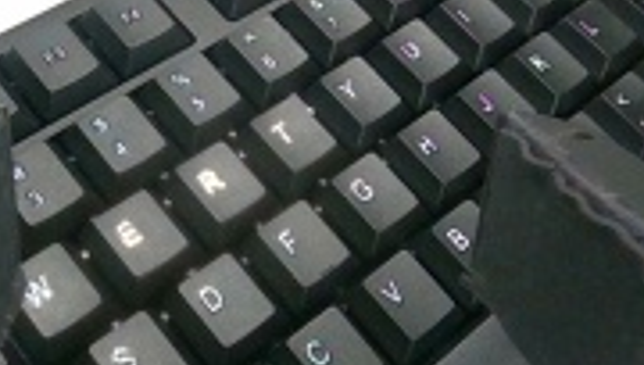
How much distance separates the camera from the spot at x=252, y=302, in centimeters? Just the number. 14
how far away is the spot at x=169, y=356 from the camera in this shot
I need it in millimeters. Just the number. 127
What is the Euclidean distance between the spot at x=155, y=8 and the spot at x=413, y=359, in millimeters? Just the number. 87
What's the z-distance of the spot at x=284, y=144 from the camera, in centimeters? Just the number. 15
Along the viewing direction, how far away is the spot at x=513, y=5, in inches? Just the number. 8
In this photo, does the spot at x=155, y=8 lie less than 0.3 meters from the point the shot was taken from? Yes.
